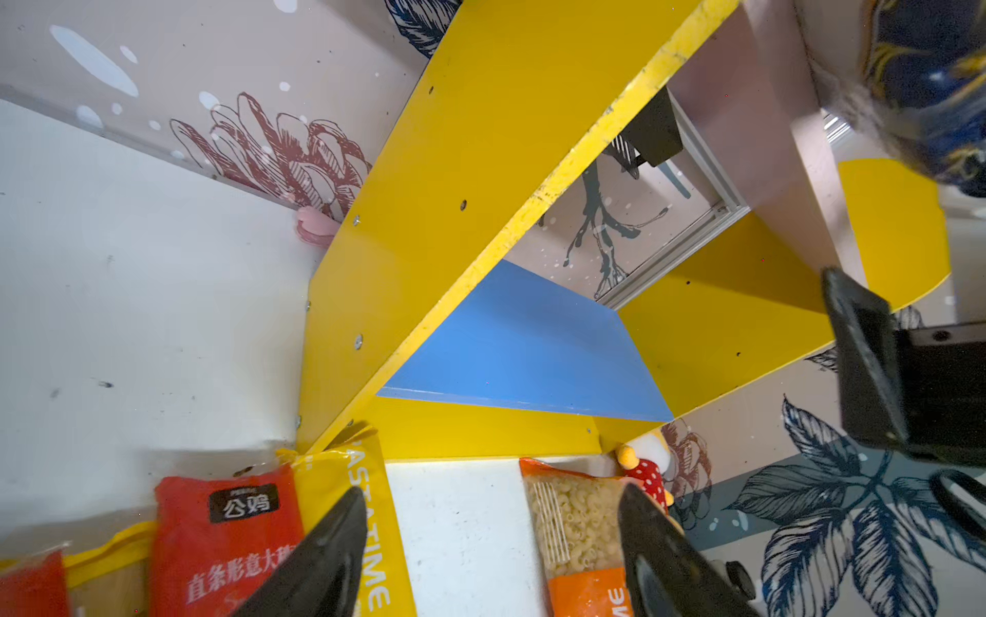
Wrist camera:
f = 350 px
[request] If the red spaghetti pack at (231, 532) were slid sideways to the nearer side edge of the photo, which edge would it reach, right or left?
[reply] left
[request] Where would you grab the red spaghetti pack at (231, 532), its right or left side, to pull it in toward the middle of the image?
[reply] right
